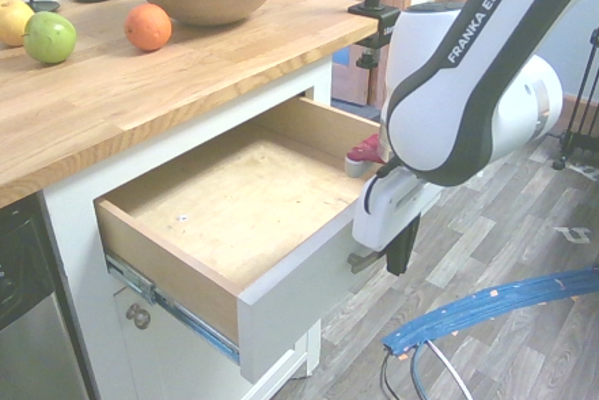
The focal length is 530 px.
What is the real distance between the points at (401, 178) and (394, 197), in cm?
2.2
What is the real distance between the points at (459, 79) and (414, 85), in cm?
4.5
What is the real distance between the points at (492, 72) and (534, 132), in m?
0.104
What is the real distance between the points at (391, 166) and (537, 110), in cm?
15.8
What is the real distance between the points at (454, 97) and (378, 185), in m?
0.166
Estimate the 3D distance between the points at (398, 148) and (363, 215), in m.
0.081
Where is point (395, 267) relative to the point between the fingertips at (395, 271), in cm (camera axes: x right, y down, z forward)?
-0.3, -0.9, -1.4
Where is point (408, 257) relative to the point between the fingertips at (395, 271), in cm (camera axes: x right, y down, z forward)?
1.2, -2.1, -1.4
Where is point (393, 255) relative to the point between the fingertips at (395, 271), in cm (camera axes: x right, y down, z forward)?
-0.9, -2.6, -2.3
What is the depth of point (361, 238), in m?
0.577
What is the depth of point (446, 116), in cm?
42.6
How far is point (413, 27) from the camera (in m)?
0.524
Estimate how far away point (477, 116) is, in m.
0.413
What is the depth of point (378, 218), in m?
0.558
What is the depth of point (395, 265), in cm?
67.7
